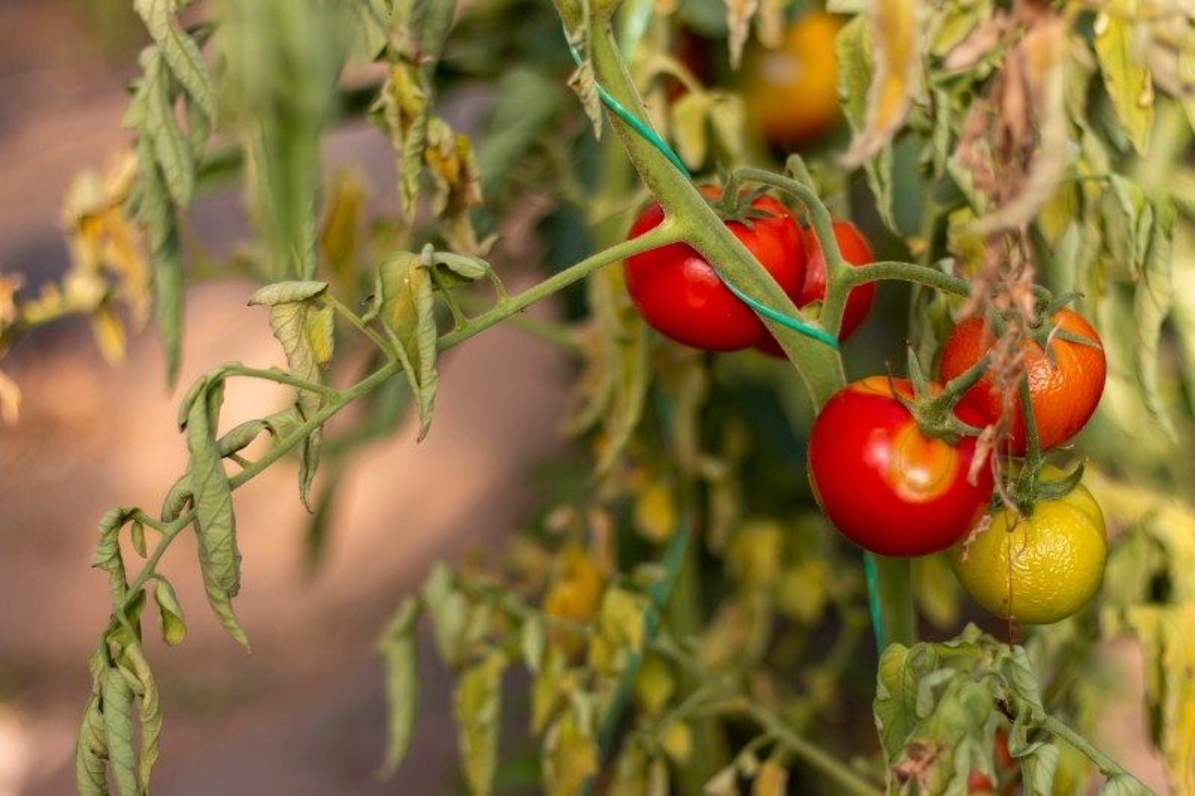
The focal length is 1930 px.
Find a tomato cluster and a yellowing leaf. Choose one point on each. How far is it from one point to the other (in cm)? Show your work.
Tomato cluster: at (956, 477), depth ≈ 67.5 cm
Yellowing leaf: at (1125, 76), depth ≈ 71.1 cm
Gap across the image ≈ 16.2 cm
Depth gap = 71.1 - 67.5 = 3.6 cm
Distance = sqrt(gap across the image^2 + depth gap^2) = sqrt(16.2^2 + 3.6^2) = 16.6 cm
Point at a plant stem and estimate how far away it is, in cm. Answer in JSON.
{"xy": [704, 218], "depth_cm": 68.7}
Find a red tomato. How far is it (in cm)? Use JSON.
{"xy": [892, 472], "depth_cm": 67.2}
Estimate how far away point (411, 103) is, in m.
0.738
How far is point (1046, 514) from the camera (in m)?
0.699
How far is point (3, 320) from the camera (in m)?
0.875
